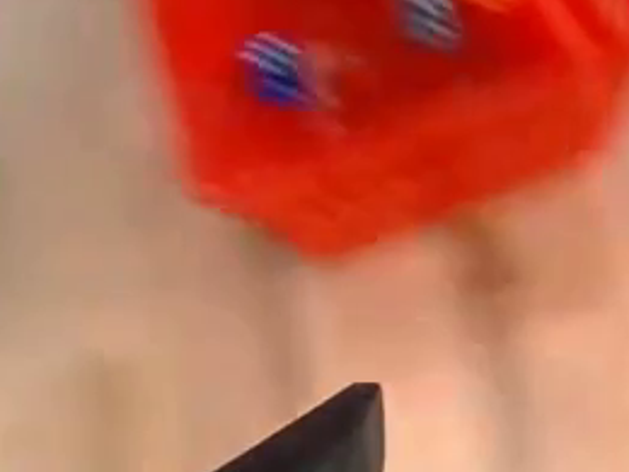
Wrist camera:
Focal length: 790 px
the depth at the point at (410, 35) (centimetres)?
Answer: Around 25.1 centimetres.
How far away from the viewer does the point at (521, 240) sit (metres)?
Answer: 0.207 metres from the camera.
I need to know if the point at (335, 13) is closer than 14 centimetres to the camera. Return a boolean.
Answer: False
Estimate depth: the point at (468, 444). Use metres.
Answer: The point at (468, 444) sits about 0.184 metres away.
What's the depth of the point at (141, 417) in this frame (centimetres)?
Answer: 21.4 centimetres.
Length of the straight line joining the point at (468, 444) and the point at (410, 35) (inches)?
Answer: Best guess: 5.2 inches.
